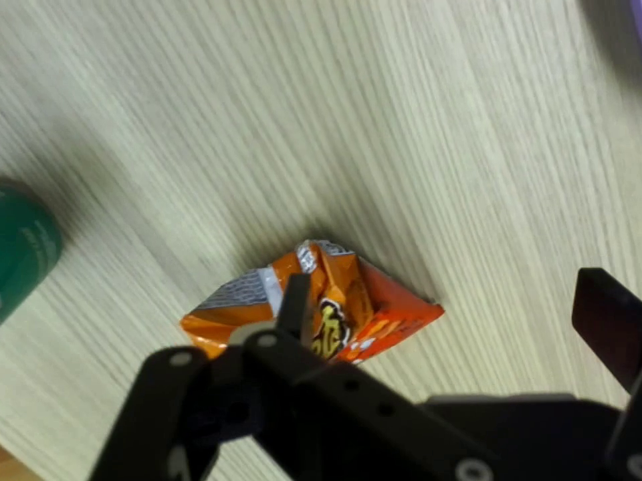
measured depth of the surface at (580, 425) (millimeters)	84
more distant: the surface at (107, 419) or the surface at (312, 62)	surface at (107, 419)
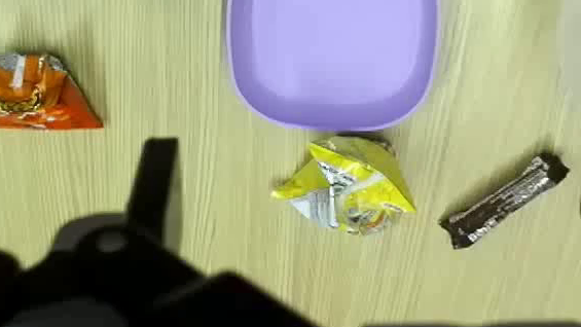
measured depth of the surface at (546, 237) (millimeters)	796
more distant: the surface at (119, 40) or the surface at (516, 259)	surface at (516, 259)
